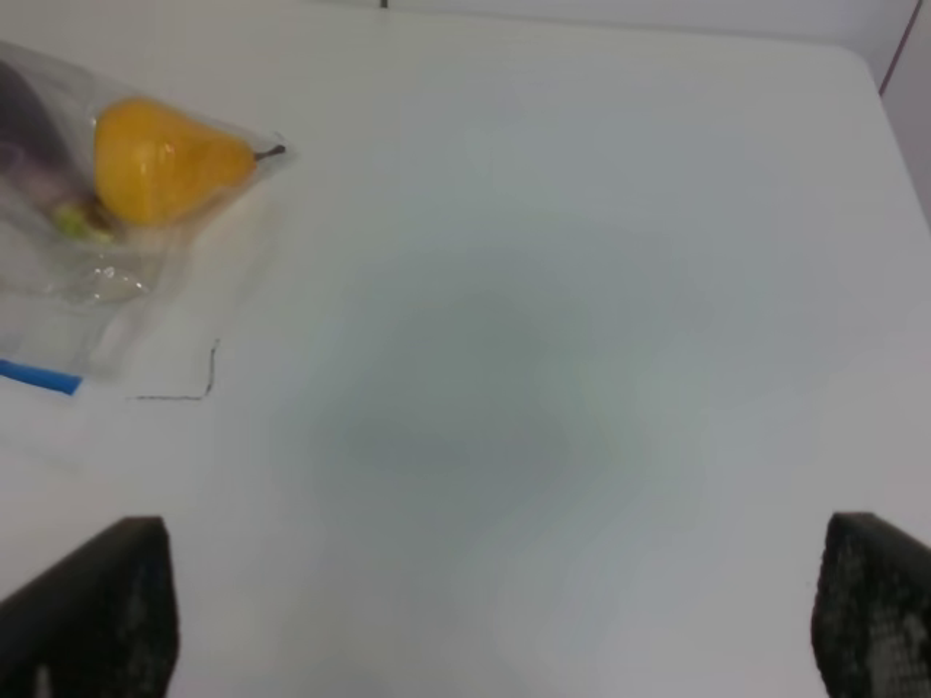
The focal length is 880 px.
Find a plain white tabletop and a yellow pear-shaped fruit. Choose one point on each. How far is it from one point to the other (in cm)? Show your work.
Plain white tabletop: at (581, 364), depth ~ 48.9 cm
Yellow pear-shaped fruit: at (160, 156), depth ~ 50.6 cm
Offset across the image ~ 26.4 cm
Depth offset = 50.6 - 48.9 = 1.7 cm
Distance = sqrt(offset across the image**2 + depth offset**2) = sqrt(26.4**2 + 1.7**2) = 26.5 cm
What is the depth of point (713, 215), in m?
0.575
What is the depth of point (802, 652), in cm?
38.9
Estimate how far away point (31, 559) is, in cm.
40.3
